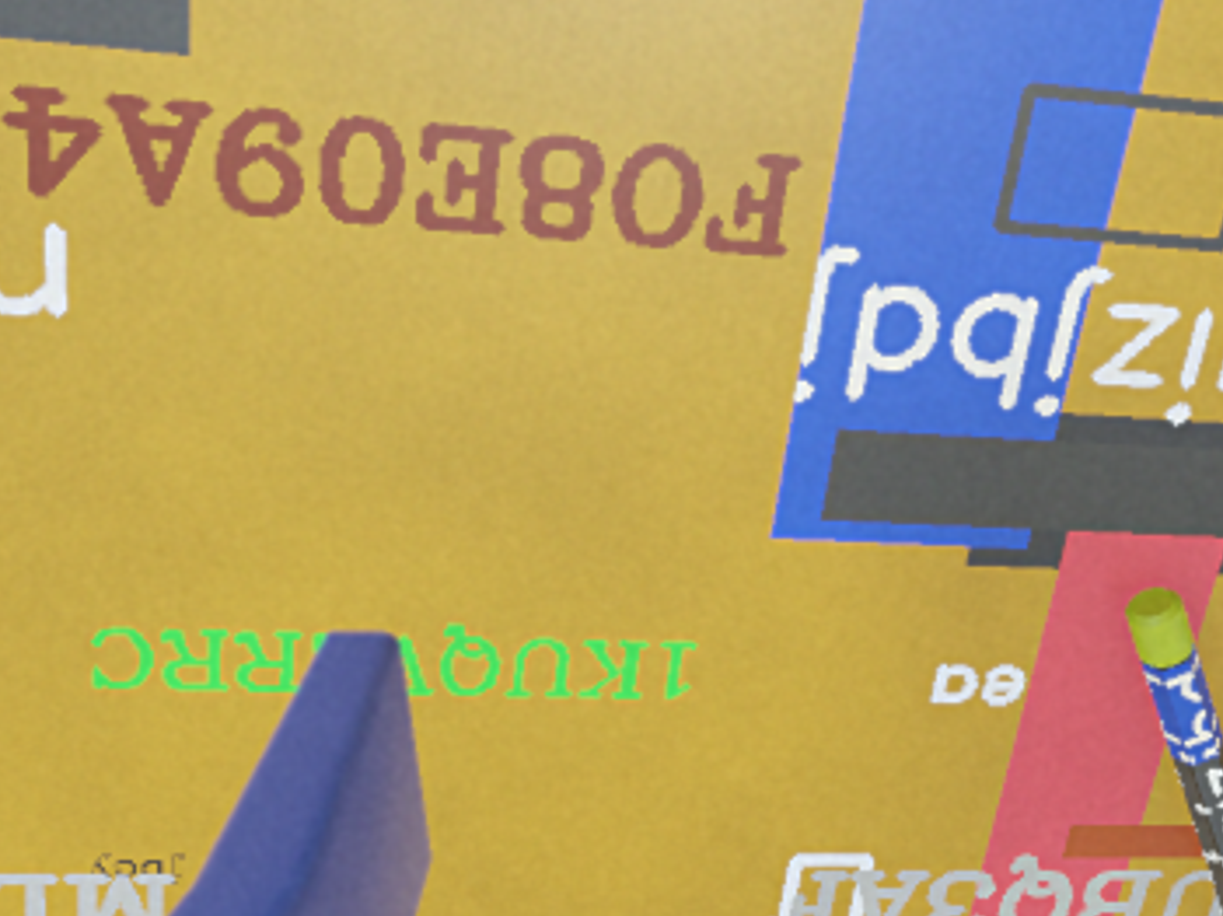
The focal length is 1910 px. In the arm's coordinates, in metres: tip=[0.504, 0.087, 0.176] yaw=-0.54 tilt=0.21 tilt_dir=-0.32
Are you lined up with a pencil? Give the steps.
Pencil: pixel (1210, 788)
Going straight down, the gripper lands at: (684, 156)
Error right in the picture ≈ 0.075 m
Error up in the picture ≈ -0.102 m
Picture right, in the arm's axes = (cos(yaw), sin(yaw)) = (cos(-0.54), sin(-0.54)) = (0.858, -0.514)
Picture up, in the arm's axes = (-sin(yaw), cos(yaw)) = (0.514, 0.858)
Move = error right * picture right + error up * picture up = 0.075 * (0.858, -0.514) + (-0.102) * (0.514, 0.858) = (0.012, -0.126) m
New position = tip + move = (0.504, 0.087) + (0.012, -0.126) = (0.516, -0.039) m
Distance to move = sqrt(0.012^2 + (-0.126)^2) = 0.127 m
Lined up (within 0.02 m)? 0.127 >= 0.02, so no
